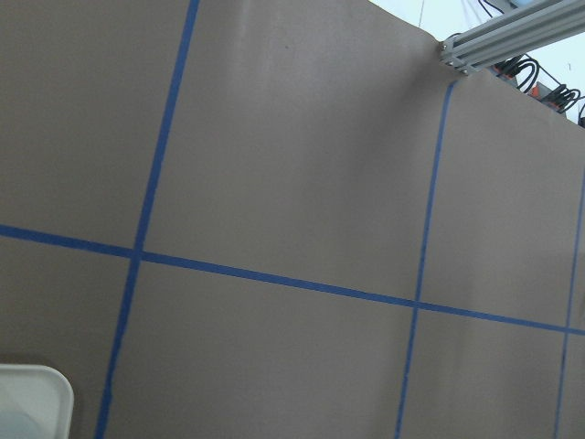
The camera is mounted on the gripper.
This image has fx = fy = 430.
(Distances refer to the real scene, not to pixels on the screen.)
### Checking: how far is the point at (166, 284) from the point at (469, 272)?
475 mm

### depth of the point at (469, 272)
682 mm

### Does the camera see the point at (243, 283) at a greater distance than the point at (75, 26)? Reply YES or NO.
YES

